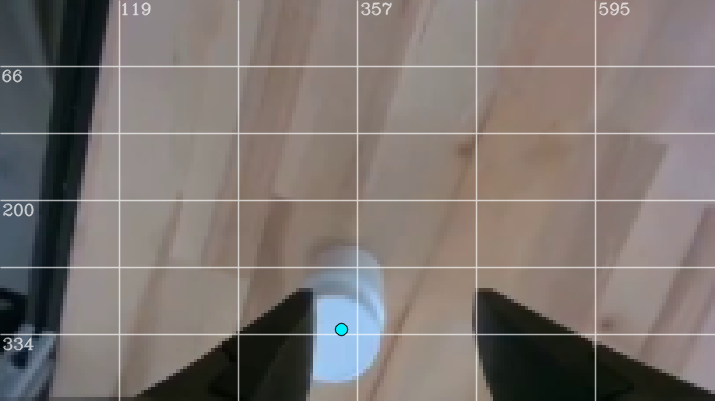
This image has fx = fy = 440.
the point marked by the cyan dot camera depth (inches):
6.4
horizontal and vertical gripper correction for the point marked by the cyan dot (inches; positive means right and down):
[-0.7, +1.3]
